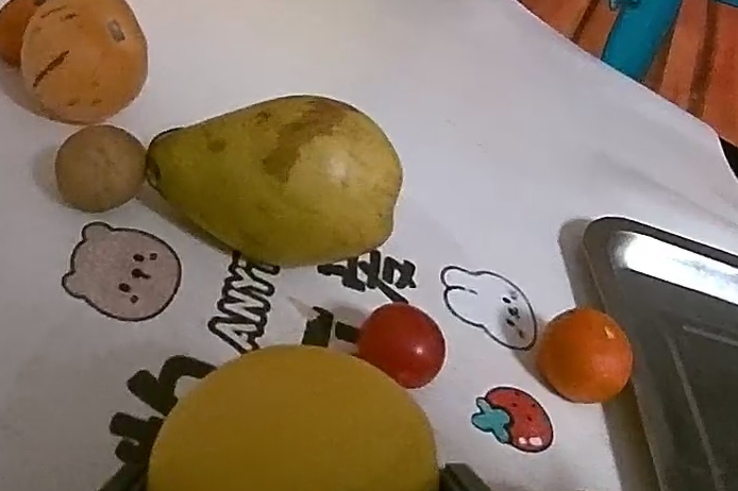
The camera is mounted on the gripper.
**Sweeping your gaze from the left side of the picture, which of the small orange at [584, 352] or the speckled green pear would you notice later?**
the small orange

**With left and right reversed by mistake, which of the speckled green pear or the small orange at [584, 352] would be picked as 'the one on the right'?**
the speckled green pear

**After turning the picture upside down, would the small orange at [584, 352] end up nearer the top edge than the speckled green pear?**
yes

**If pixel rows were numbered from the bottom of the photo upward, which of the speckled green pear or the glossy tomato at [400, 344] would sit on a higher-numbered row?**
the speckled green pear

